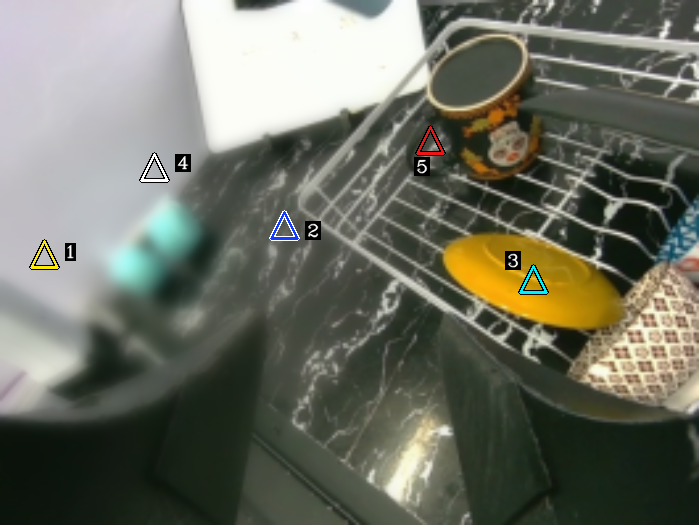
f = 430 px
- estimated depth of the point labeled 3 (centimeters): 32.8
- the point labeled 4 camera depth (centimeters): 82.1
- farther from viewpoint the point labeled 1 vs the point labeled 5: point labeled 1
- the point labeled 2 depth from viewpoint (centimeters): 66.0
